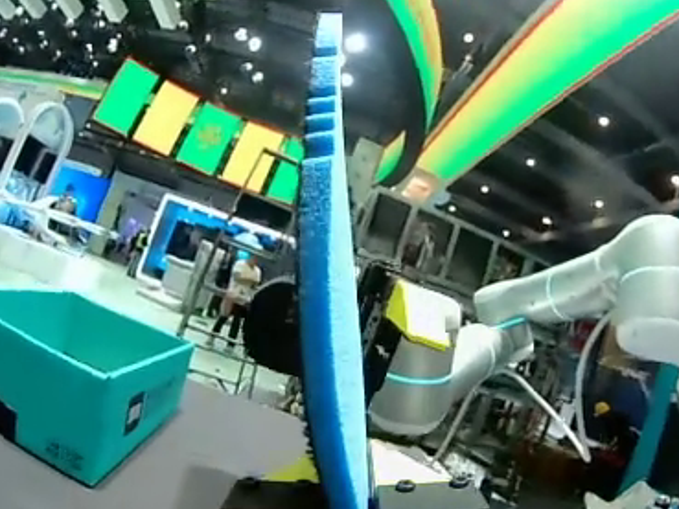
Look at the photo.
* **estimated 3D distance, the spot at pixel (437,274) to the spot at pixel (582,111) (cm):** 381.2
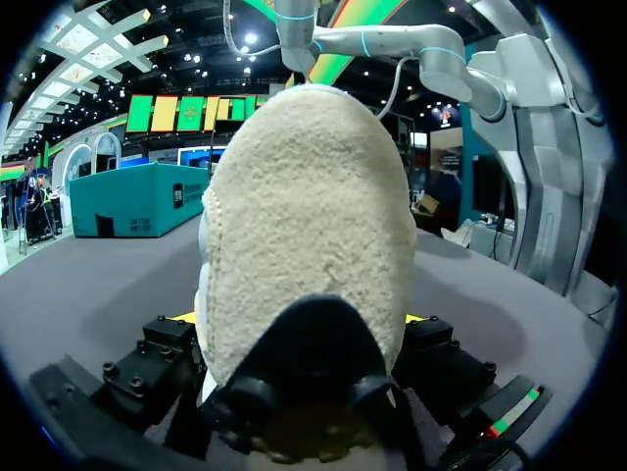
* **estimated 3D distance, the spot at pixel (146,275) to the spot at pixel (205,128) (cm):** 579.6
